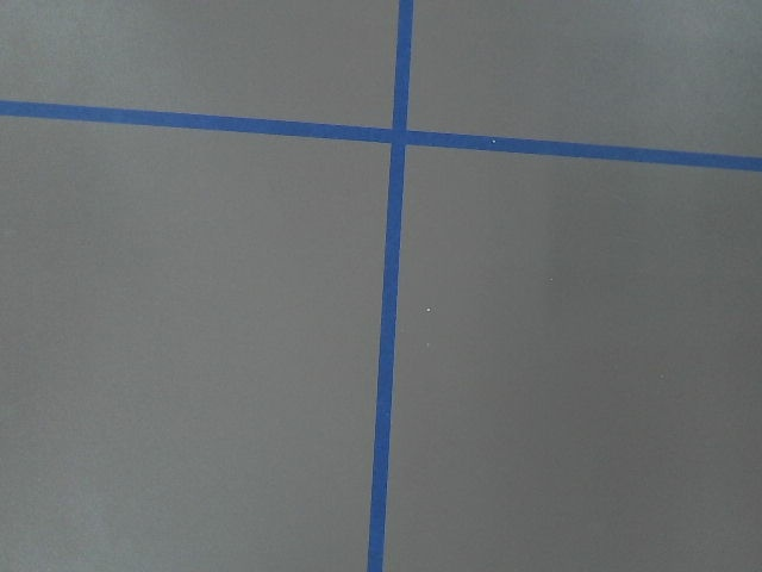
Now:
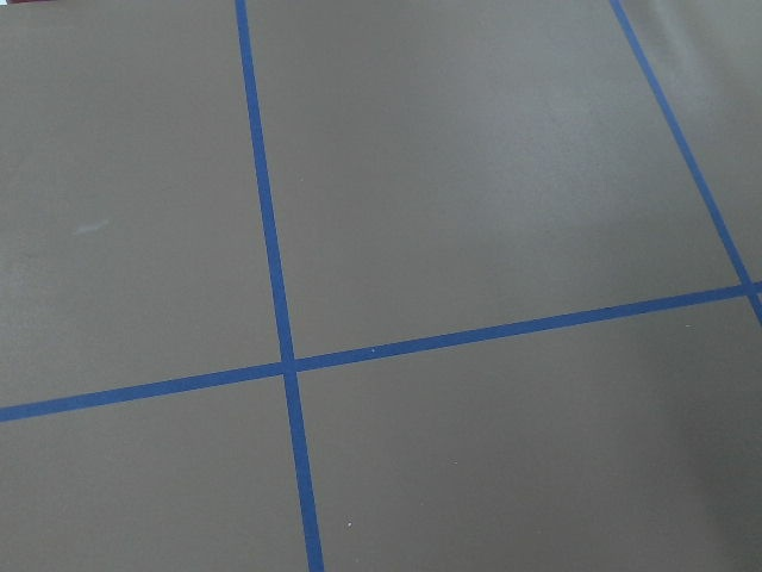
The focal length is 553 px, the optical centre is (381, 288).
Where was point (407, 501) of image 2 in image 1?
[490, 302]
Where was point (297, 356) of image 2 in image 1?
[409, 127]
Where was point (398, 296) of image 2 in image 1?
[536, 86]
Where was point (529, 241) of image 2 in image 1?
[705, 58]
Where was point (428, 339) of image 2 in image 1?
[556, 143]
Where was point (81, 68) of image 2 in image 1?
out of view
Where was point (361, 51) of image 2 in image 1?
out of view
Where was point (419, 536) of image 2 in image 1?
[493, 338]
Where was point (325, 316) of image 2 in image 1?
[449, 90]
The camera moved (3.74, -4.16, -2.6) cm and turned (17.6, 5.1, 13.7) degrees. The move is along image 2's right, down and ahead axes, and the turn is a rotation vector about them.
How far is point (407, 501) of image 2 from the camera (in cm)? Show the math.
Same point in image 1: (490, 302)
Lens distortion: small
With the camera's turn undone = (490, 302) rotated by (-17.6, -5.1, -13.7) degrees = (465, 454)
Disparity in x = 465 - 407 = 58 px
Pixels from centre = 465 - 381 = 84 px
Depth = (focal length * move right - pixels from centre * move ahead) / disparity = (553 * 3.74 - 84 * (-2.6)) / 58 = (2068.22 - (-218.4)) / 58 = 2286.62 / 58 = 39.4 cm
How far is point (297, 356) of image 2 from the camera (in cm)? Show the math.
Same point in image 1: (409, 127)
Lens distortion: small
With the camera's turn undone = (409, 127) rotated by (-17.6, -5.1, -13.7) degrees = (342, 303)
Disparity in y = 303 - 356 = -53 px
Pixels from centre = 303 - 288 = 15 px
Depth = (focal length * move down - pixels from centre * move ahead) / disparity = (553 * (-4.16) - 15 * (-2.6)) / (-53) = (-2300.48 - (-39)) / (-53) = -2261.48 / (-53) = 42.7 cm
